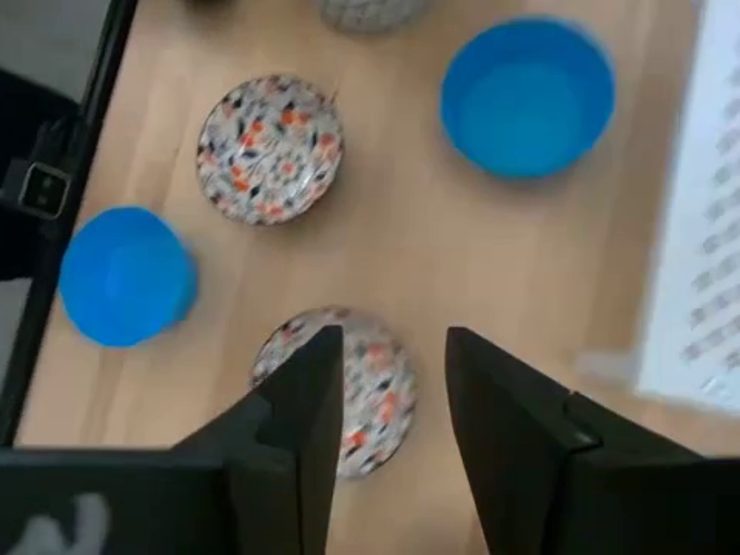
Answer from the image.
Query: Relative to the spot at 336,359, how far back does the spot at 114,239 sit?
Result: 36.4 cm
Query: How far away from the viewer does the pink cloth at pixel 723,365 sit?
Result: not in the image
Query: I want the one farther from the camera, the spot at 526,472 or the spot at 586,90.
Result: the spot at 586,90
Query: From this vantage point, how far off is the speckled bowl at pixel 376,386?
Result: 36.9 cm
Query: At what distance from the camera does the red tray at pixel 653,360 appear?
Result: not in this picture
